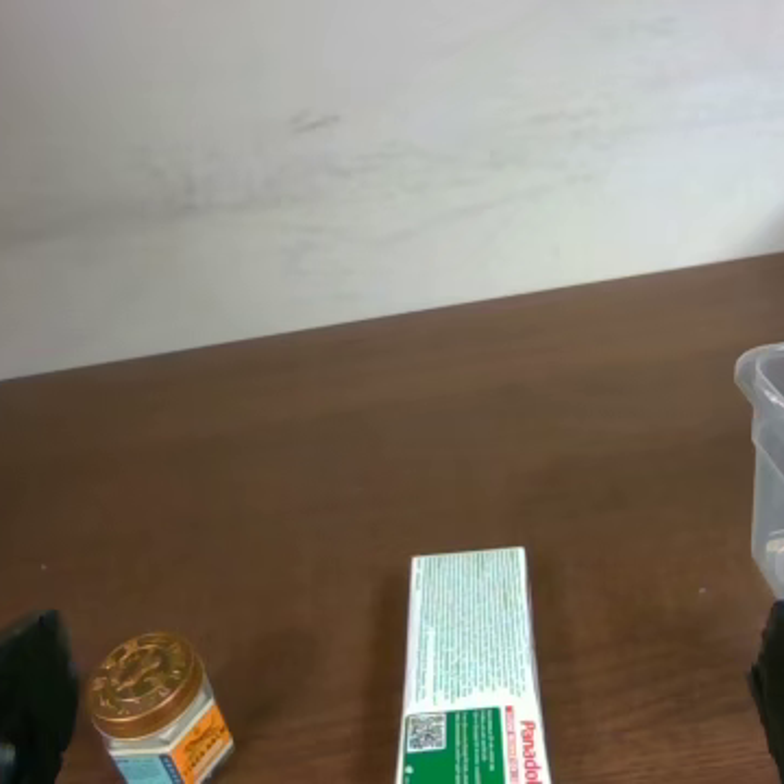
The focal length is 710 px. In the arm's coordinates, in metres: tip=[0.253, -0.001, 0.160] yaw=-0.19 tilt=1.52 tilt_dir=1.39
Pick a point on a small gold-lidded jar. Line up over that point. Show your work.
Small gold-lidded jar: at (151, 706)
Spot straight below the gripper: below the picture
Error right in the picture ≈ -0.109 m
Error up in the picture ≈ 0.088 m
Picture right, in the arm's axes = (cos(yaw), sin(yaw)) = (cos(-0.19), sin(-0.19)) = (0.982, -0.189)
Picture up, in the arm's axes = (-sin(yaw), cos(yaw)) = (0.189, 0.982)
Move = error right × picture right + error up × picture up = -0.109 × (0.982, -0.189) + 0.088 × (0.189, 0.982) = (-0.090, 0.107) m
New position = tip + move = (0.253, -0.001) + (-0.090, 0.107) = (0.163, 0.106) m
Distance to move = √((-0.090)² + 0.107²) = 0.140 m
Lined up before the move (within 0.02 m)? 0.140 ≥ 0.02, so no
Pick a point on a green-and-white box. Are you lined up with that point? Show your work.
Green-and-white box: at (471, 717)
Spot straight below the gripper: below the picture
Error right in the picture ≈ -0.002 m
Error up in the picture ≈ 0.091 m
Picture right, in the arm's axes = (cos(yaw), sin(yaw)) = (cos(-0.19), sin(-0.19)) = (0.982, -0.189)
Picture up, in the arm's axes = (-sin(yaw), cos(yaw)) = (0.189, 0.982)
Move = error right × picture right + error up × picture up = -0.002 × (0.982, -0.189) + 0.091 × (0.189, 0.982) = (0.015, 0.090) m
New position = tip + move = (0.253, -0.001) + (0.015, 0.090) = (0.268, 0.089) m
Distance to move = √(0.015² + 0.090²) = 0.091 m
Lined up (within 0.02 m)? 0.091 ≥ 0.02, so no
